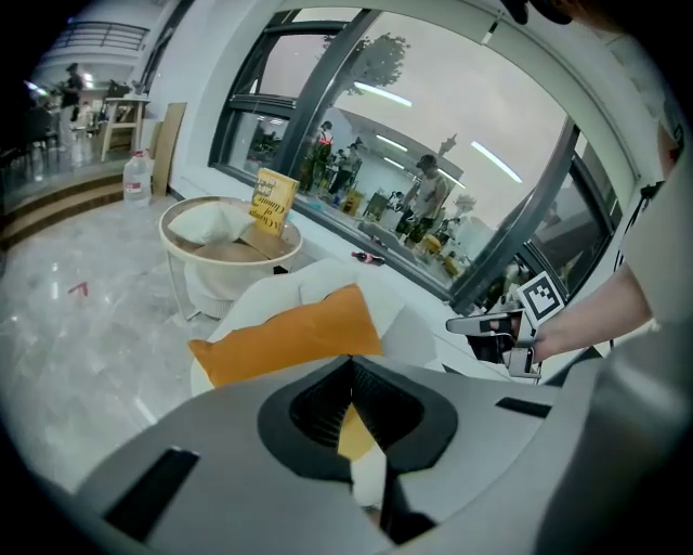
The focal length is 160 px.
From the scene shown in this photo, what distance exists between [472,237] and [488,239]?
0.12 metres

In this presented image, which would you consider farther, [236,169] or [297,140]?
[236,169]

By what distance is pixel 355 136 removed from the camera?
0.92m

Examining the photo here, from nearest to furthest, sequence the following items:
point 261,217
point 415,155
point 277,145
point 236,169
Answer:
point 261,217
point 415,155
point 277,145
point 236,169

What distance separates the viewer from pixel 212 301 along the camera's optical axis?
1.841 feet

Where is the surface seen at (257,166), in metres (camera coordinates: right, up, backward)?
(-0.812, 0.990, -1.193)

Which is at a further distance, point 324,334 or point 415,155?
point 415,155

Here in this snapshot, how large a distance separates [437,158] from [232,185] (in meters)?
1.52

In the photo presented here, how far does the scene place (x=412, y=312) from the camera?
27.07 inches

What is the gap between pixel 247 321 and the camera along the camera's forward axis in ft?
1.31

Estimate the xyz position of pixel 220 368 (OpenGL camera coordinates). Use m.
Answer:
(-0.238, -0.171, -0.236)

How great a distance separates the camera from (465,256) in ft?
3.39

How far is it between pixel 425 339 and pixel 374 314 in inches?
10.11

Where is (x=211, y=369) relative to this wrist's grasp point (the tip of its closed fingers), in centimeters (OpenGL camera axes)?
(-26.4, -12.1, -12.0)

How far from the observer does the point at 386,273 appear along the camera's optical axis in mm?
1001

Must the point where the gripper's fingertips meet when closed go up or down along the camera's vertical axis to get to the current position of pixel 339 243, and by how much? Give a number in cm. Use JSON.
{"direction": "up", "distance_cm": 26.8}

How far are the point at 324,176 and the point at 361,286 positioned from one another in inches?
38.32

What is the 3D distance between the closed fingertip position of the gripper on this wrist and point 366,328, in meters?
0.43

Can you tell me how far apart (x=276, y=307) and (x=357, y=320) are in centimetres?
25.4

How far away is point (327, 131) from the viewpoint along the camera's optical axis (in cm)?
95.0

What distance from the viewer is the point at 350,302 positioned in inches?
20.85

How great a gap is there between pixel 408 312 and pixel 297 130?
4.372 feet

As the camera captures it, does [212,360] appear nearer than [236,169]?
Yes

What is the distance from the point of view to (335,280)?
596 millimetres

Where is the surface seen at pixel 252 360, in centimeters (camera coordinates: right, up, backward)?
(-18.6, -16.4, -27.4)

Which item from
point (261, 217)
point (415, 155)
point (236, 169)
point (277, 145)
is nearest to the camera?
point (261, 217)

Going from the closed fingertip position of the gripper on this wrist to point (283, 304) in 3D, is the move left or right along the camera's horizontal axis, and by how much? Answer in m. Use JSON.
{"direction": "left", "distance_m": 0.207}
